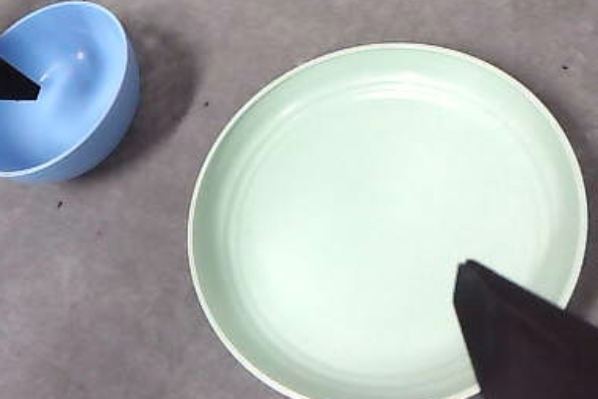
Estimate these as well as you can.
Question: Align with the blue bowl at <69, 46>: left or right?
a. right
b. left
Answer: b.

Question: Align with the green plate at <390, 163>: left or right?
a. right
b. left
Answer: a.

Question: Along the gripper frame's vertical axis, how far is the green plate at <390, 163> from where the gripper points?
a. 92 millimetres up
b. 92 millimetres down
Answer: b.

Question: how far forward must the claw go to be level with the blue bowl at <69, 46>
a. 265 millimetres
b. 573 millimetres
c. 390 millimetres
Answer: c.

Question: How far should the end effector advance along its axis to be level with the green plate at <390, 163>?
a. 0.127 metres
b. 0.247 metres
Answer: b.

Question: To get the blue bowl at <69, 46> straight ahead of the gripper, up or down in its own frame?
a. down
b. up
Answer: a.

